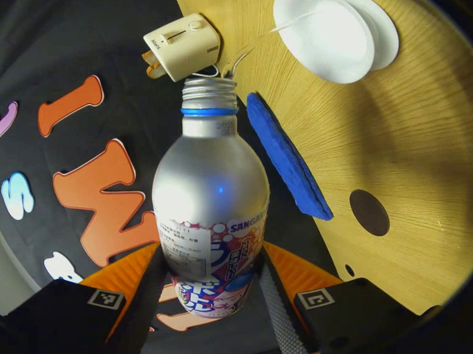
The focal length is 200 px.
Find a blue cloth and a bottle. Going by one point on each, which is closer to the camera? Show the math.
Blue cloth: at (281, 150), depth: about 41.2 cm
Bottle: at (211, 181), depth: about 8.5 cm
Comparison: 8.5 < 41.2
Answer: bottle
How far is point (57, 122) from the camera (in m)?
0.547
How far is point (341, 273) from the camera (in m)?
0.454
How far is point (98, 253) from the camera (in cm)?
51.7
